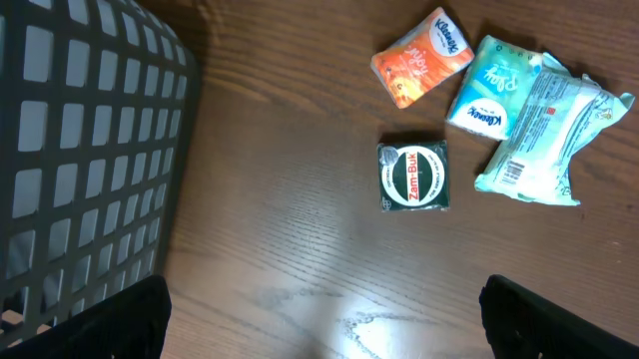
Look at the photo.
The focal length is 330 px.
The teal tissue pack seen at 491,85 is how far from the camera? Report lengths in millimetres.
267
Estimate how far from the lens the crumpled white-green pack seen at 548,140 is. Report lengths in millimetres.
259
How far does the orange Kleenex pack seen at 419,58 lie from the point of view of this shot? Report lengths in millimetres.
269
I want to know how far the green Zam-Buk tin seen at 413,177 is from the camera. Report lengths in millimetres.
295
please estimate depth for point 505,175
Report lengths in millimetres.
278
